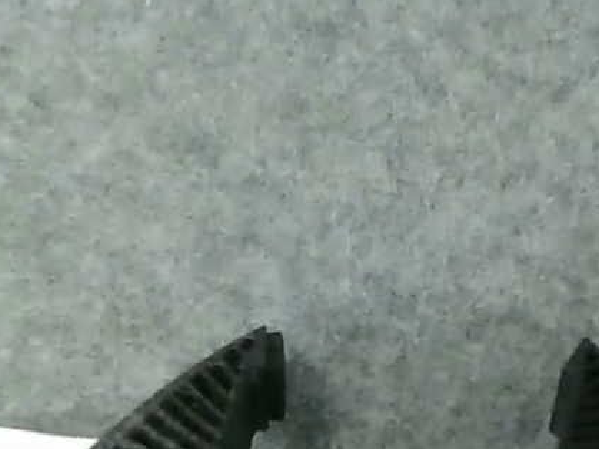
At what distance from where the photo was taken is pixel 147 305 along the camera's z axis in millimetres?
131

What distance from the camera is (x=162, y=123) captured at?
13.6cm

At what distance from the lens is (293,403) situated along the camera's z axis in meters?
0.125

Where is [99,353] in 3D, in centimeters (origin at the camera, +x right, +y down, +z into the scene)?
(-4.0, 2.6, 13.0)

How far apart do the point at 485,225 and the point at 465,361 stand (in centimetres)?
2.7

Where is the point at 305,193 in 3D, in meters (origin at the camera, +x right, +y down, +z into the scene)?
(0.001, -0.006, 0.131)

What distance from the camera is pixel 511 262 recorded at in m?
0.124

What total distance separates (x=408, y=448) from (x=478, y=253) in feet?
0.130

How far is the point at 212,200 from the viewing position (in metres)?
0.133

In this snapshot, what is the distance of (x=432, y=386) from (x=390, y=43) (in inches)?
2.70

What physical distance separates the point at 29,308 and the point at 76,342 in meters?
0.012

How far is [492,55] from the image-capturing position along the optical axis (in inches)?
5.13

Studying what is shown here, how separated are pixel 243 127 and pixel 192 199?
0.018 m

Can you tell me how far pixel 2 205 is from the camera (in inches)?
5.40

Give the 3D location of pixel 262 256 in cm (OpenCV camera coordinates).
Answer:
(-0.7, 0.6, 13.0)

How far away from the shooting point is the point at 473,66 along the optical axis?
0.428 feet

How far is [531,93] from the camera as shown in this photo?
12.8cm
